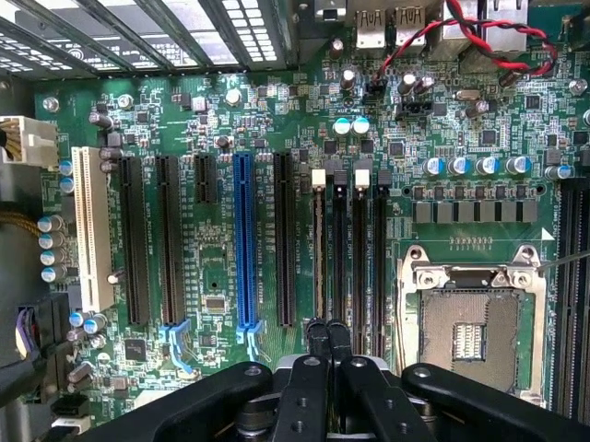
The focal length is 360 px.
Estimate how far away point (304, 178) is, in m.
0.19
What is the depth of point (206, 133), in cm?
19.1
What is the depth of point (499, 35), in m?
0.15
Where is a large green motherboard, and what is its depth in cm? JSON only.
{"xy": [341, 249], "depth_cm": 18.8}
